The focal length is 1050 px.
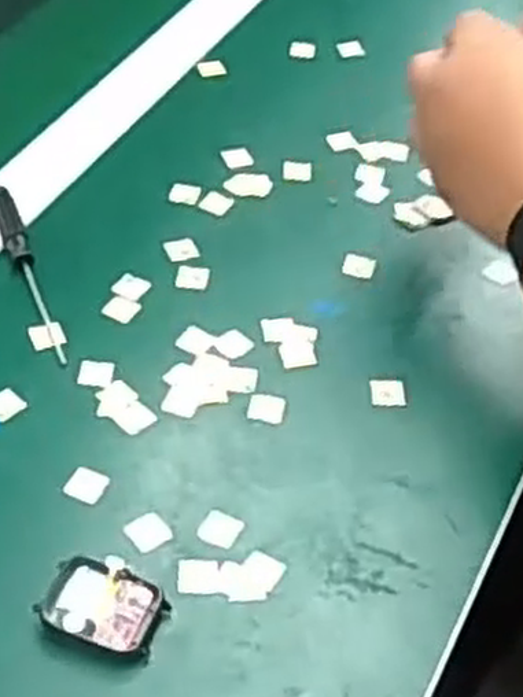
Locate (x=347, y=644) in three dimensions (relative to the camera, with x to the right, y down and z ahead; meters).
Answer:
(0.035, 0.117, 0.409)

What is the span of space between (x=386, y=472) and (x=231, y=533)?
0.079 m

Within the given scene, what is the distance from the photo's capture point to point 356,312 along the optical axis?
0.547 meters

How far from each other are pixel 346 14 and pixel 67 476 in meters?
0.439

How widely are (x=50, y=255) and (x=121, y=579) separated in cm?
21.2

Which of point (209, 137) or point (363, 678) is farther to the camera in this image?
point (209, 137)

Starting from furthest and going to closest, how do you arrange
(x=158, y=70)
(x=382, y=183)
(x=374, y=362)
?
(x=158, y=70), (x=382, y=183), (x=374, y=362)

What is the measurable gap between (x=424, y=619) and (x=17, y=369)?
0.741 feet

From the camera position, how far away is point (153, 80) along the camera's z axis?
691mm

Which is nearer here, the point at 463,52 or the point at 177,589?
the point at 177,589

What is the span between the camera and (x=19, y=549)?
1.427 feet

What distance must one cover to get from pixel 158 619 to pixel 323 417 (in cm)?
13.4

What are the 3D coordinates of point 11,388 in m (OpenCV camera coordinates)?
(-0.119, 0.019, 0.495)

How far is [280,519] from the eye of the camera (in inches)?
17.75

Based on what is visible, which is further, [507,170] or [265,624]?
[507,170]

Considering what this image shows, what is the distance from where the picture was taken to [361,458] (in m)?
0.478

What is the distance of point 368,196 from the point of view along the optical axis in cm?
61.6

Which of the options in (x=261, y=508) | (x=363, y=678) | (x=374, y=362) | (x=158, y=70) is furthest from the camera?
(x=158, y=70)

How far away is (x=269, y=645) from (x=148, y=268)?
233 mm

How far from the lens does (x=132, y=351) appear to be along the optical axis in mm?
518

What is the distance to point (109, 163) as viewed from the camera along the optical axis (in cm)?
62.3

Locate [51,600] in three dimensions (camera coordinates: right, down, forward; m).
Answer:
(-0.083, 0.100, 0.405)

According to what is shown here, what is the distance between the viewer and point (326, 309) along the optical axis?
1.794 feet
